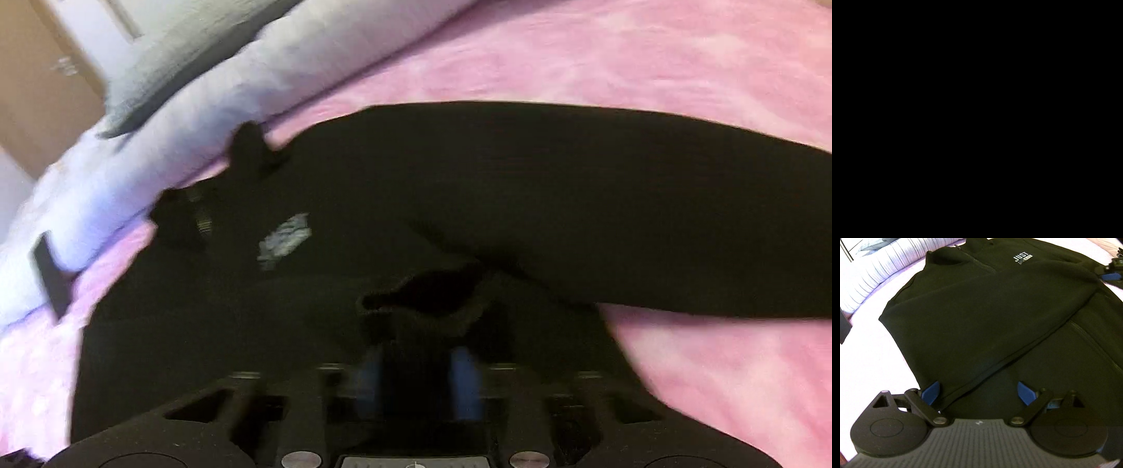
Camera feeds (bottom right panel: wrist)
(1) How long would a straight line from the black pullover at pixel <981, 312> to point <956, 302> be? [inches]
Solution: 1.8 in
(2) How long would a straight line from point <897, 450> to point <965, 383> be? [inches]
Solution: 4.4 in
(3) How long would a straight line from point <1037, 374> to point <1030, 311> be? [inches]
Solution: 3.4 in
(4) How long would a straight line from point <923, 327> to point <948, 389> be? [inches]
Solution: 3.9 in
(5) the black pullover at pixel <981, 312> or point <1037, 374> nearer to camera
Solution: point <1037, 374>
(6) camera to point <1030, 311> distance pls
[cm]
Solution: 16.7 cm
